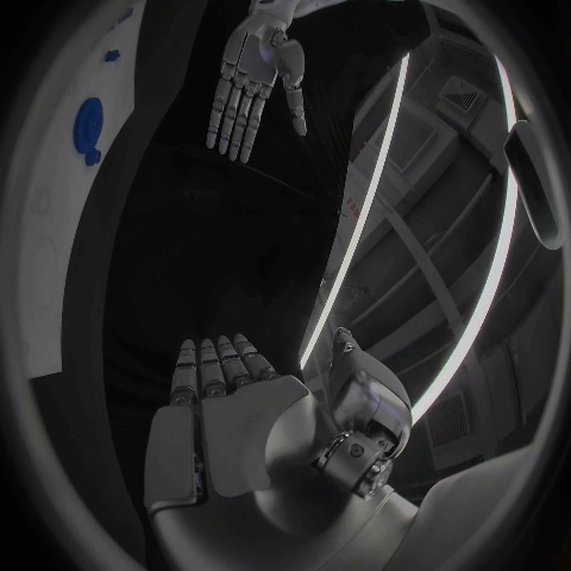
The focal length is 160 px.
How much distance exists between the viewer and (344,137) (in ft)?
3.767
